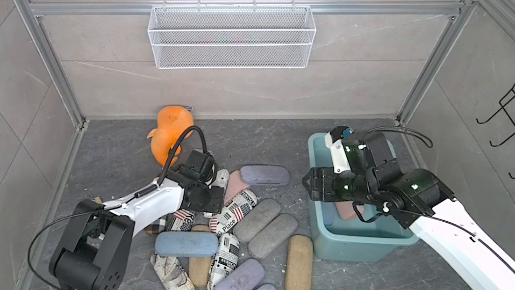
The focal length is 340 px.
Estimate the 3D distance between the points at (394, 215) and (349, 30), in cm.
68.4
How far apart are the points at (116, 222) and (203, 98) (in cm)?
77.4
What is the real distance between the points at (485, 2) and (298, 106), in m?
0.582
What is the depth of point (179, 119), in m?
1.112
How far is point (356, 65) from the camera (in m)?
1.106
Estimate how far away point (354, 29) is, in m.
1.005
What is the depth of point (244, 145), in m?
1.156
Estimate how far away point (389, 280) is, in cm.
87.4
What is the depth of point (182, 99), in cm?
120.3
